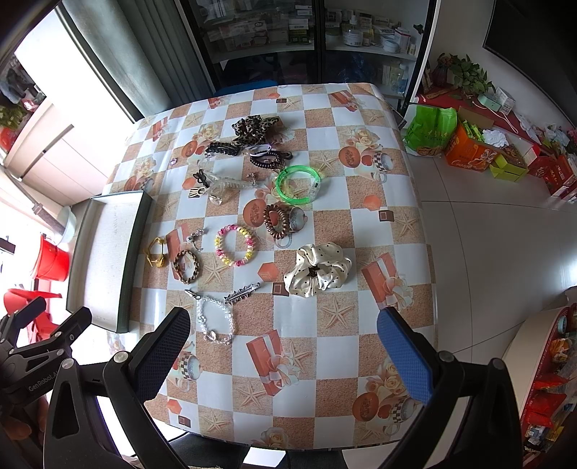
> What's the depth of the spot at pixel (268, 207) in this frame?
approx. 35.3 centimeters
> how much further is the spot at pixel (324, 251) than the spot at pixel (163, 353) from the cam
approx. 21.1 centimeters
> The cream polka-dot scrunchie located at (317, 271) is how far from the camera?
approx. 30.1 centimeters
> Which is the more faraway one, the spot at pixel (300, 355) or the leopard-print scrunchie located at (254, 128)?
the leopard-print scrunchie located at (254, 128)
